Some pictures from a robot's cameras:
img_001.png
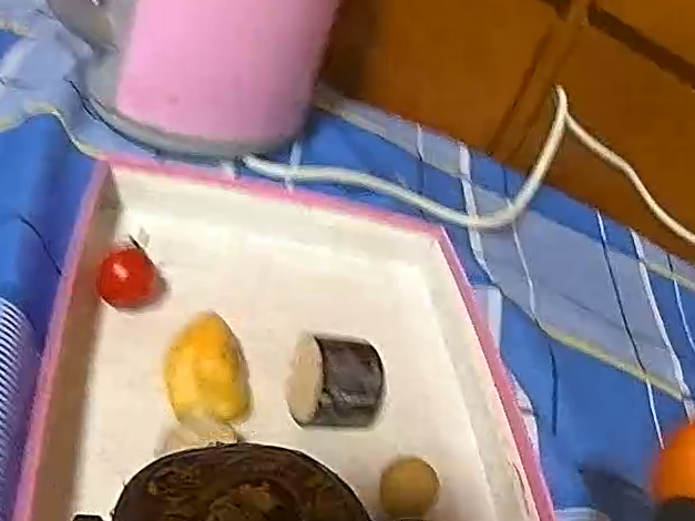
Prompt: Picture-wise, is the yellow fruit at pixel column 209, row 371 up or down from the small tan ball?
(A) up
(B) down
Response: A

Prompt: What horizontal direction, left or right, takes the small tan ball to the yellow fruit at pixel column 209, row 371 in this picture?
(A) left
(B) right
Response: A

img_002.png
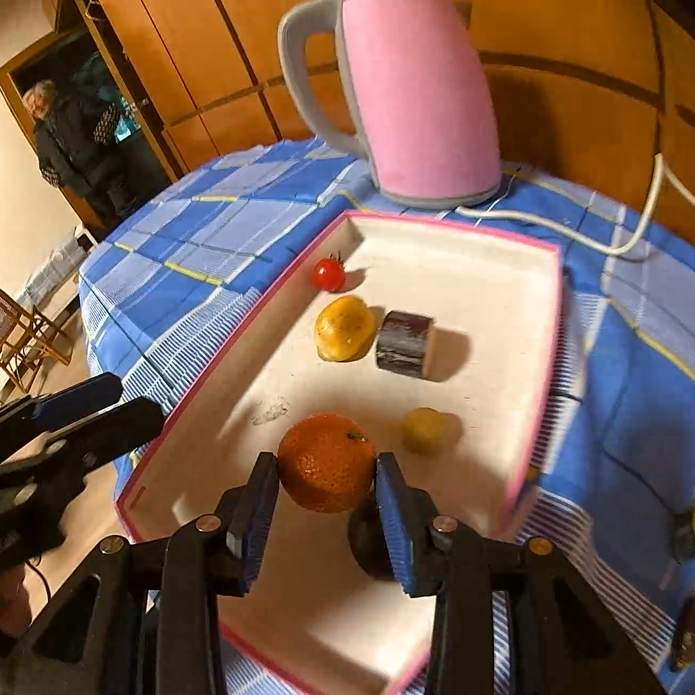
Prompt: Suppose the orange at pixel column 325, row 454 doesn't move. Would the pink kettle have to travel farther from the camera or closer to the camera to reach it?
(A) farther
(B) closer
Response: B

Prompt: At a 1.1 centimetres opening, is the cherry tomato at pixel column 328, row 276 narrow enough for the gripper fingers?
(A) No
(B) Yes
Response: A

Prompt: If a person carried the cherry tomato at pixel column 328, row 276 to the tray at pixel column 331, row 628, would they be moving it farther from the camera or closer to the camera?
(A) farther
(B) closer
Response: B

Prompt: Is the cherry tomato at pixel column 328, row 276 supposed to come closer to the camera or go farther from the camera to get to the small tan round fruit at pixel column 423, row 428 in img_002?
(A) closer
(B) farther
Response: A

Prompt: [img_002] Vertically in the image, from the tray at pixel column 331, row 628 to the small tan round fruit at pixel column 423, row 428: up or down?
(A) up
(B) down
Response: A

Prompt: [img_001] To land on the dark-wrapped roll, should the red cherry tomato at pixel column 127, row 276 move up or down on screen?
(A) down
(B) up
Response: A

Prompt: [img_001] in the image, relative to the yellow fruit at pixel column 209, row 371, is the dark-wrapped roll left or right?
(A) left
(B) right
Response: B

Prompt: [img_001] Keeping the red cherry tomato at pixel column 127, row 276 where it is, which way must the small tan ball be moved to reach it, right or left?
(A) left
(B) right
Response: A

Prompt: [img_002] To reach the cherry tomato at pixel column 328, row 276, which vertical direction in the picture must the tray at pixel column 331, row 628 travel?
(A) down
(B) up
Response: B

